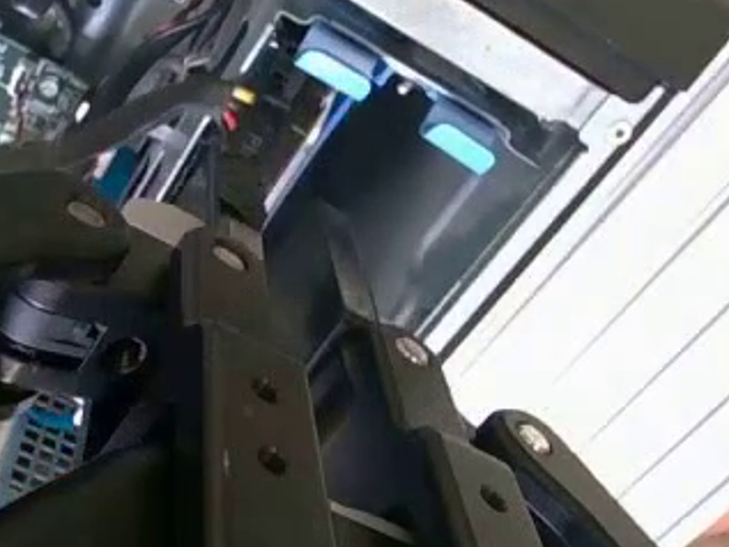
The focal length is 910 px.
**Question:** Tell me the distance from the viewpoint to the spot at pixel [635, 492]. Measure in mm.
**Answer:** Approximately 488 mm

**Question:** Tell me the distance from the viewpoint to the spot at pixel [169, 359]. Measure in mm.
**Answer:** Approximately 98 mm

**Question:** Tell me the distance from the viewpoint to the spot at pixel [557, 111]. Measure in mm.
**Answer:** Approximately 186 mm

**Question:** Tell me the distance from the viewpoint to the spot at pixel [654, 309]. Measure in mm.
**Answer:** Approximately 425 mm

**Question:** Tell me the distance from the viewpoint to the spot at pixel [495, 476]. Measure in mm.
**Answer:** Approximately 98 mm

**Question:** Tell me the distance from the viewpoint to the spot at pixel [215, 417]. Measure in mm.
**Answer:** Approximately 83 mm

